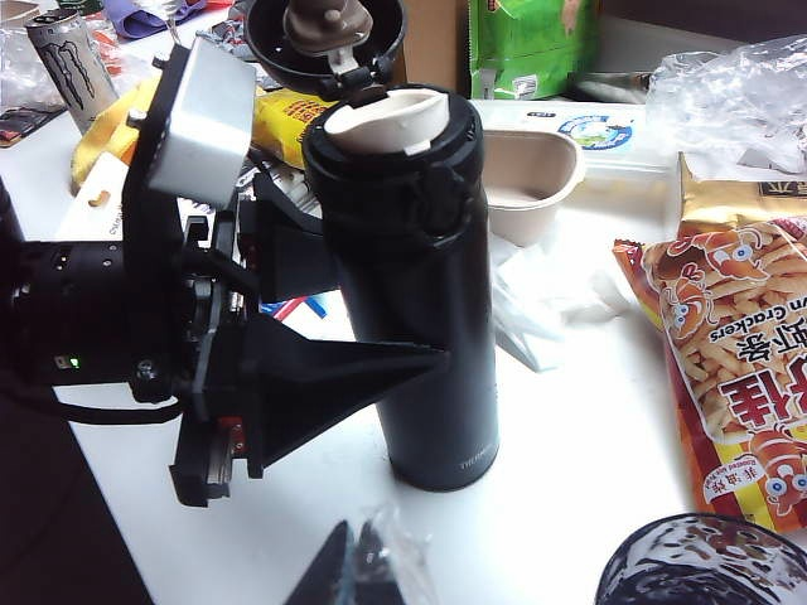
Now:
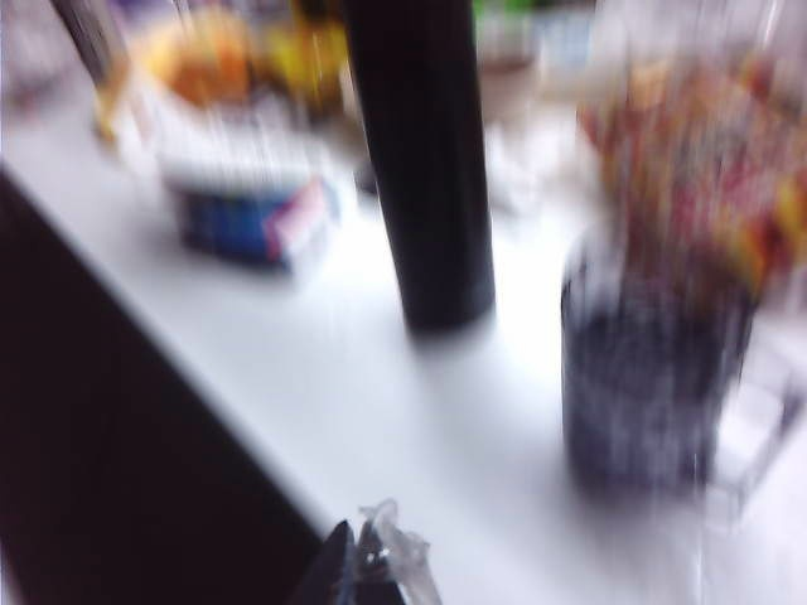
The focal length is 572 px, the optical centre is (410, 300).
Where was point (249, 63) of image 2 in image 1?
hidden
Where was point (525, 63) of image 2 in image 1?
[556, 164]
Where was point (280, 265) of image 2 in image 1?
hidden
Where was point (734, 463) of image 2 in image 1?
out of view
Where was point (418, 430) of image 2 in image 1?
out of view
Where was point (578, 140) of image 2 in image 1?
[614, 272]
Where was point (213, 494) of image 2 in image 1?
out of view
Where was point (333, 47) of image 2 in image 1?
hidden
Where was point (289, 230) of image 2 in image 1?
hidden
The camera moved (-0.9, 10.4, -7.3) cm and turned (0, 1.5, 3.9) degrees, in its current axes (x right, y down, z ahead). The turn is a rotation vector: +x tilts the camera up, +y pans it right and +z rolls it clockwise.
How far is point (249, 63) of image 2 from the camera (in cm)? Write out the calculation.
Same point in image 1: hidden, so can't triangulate
Depth by eye ≈ 62.8 cm
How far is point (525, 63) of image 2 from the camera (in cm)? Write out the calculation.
Same point in image 1: (556, 164)
Lens distortion: small
Without the rotation = (556, 164) rotated by (0, -1.5, -3.9) degrees = (531, 156)
Shift in y = 156 - 63 = 93 px
Pixels from centre = 156 - 300 = -144 px
Depth = (focal length × move down - pixels from centre × move ahead) / shift = (572 × 10.4 - (-144) × (-7.3)) / 93 = (5948.8 - 1051.2) / 93 = 4897.6 / 93 = 52.7 cm
